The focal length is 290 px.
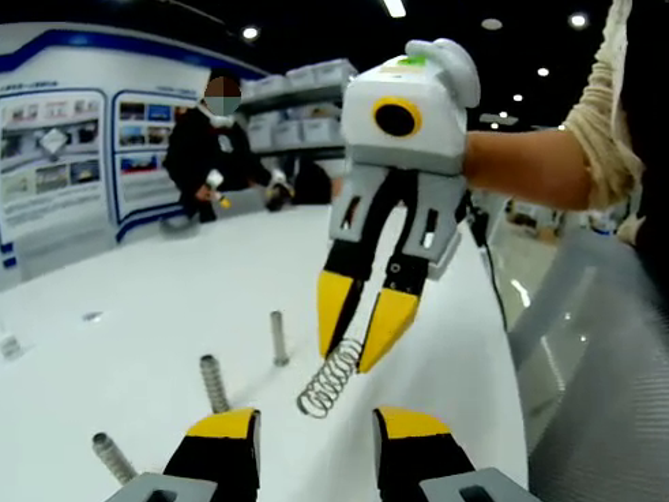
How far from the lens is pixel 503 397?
0.207 m

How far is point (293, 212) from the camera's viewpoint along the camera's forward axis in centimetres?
152.8

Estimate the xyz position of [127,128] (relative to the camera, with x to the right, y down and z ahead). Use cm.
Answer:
(-160.4, -102.0, 171.6)

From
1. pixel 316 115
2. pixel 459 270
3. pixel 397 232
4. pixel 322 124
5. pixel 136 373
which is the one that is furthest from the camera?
pixel 316 115

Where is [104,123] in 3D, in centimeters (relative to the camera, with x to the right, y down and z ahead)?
(-169.2, -102.1, 151.0)

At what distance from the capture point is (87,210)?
1.516 m

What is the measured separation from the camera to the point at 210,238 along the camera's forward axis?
3.085ft

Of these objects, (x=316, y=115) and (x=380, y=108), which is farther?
(x=316, y=115)

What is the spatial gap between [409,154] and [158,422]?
0.276 meters

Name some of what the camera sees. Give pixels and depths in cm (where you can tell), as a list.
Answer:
- spring (331, 378)
- standing person (209, 145)
- smooth bare metal pin (278, 340): 26.8 cm
- sleeved pin (115, 457): 9.7 cm

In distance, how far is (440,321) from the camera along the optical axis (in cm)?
35.5

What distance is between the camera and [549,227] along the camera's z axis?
355.0 centimetres

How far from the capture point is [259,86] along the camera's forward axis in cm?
256.0

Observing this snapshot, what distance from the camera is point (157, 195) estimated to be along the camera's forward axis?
2.104 metres

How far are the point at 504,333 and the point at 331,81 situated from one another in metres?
2.533

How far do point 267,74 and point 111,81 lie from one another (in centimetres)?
225.1

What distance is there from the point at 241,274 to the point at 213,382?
14.79 inches

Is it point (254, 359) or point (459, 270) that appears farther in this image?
point (459, 270)
